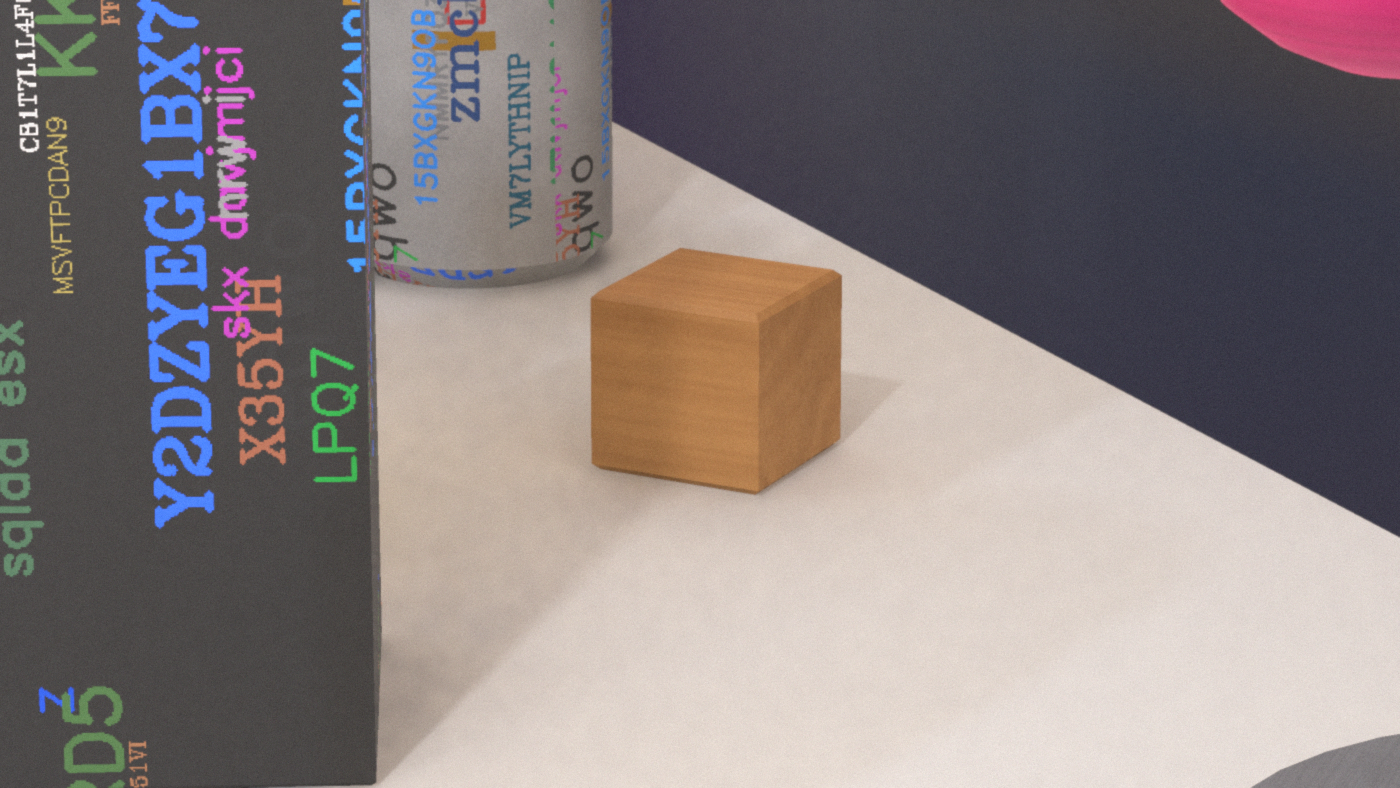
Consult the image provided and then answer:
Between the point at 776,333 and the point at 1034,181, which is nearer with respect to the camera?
the point at 776,333

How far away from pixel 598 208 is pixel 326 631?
30.5cm

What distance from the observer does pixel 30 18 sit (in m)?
0.761

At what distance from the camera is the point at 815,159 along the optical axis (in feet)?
4.551

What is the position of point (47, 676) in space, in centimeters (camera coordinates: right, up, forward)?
(-10.6, -4.6, 79.5)

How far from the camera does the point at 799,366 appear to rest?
0.952 metres

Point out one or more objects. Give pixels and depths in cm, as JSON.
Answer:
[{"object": "cube", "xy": [716, 370], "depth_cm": 94.0}]

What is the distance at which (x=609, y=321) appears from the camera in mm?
948

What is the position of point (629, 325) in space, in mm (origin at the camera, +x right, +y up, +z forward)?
(-14, 13, 946)

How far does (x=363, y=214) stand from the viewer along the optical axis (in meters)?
0.774

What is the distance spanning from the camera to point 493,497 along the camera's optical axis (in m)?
0.943

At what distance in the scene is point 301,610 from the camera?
0.793 metres

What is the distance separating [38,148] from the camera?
2.519 feet

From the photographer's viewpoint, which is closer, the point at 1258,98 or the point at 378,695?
the point at 378,695

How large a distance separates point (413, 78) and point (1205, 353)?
0.246m

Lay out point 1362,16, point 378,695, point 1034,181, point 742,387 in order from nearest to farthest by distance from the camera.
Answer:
point 1362,16 < point 378,695 < point 742,387 < point 1034,181

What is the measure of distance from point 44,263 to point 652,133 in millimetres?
718

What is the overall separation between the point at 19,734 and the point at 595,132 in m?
0.317
